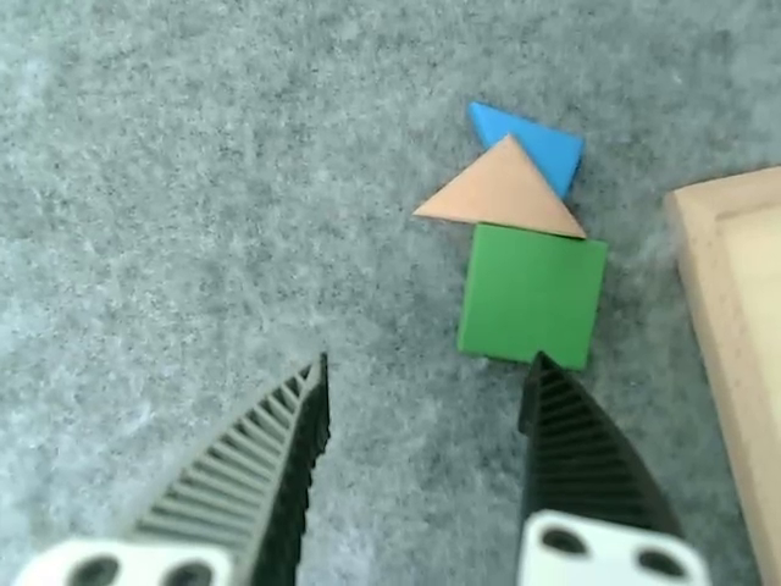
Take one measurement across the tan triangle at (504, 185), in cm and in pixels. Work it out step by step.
True span ≈ 2.2 cm
Opposite edges: (499, 223), (511, 135)
Span in the image = sqrt((511 - 499)^2 + (223 - 135)^2) = 89 px
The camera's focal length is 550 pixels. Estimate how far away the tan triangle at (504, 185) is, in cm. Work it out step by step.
Depth = focal length * true span / span in the image = 550 * 2.2 / 89 = 13.6 cm
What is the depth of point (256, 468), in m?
0.090
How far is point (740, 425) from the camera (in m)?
0.134
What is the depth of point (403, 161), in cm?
15.1
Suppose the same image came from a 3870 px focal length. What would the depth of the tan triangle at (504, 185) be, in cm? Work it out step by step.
Depth = focal length * true span / span in the image = 3870 * 2.2 / 89 = 95.7 cm
